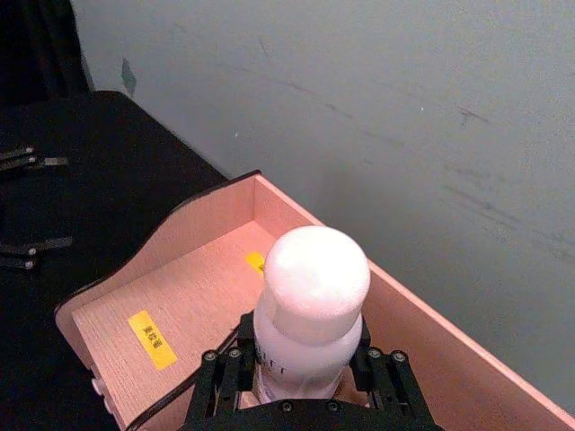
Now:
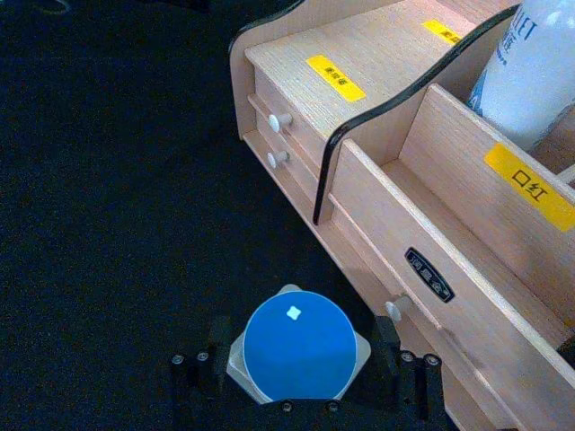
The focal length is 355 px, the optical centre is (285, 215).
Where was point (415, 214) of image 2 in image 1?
out of view
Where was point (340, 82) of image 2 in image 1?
[155, 344]
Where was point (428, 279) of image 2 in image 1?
out of view
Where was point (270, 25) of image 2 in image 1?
[95, 288]
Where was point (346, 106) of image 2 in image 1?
[155, 376]
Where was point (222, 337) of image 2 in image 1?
on the gripper
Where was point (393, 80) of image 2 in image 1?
[205, 334]
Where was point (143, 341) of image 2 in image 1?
out of view
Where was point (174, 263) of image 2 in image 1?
out of view
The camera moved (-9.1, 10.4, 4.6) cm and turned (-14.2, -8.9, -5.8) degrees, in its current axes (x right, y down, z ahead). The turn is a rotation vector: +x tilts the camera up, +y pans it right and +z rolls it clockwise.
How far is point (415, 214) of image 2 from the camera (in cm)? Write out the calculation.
In image 1: out of view, so can't triangulate
Estimated depth ≈ 16.4 cm
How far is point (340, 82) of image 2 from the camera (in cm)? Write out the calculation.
In image 1: (155, 344)
Lens distortion: small
Corrected for the turn = (155, 344) rotated by (14.2, 8.9, 5.8) degrees = (213, 238)
Disparity in y = 238 - 82 = 156 px
Pixels from centre = 238 - 215 = 23 px
Depth = (focal length × move down - pixels from centre × move ahead) / disparity = (355 × 10.4 - 23 × 4.6) / 156 = (3692 - 105.8) / 156 = 3586.2 / 156 = 23.0 cm
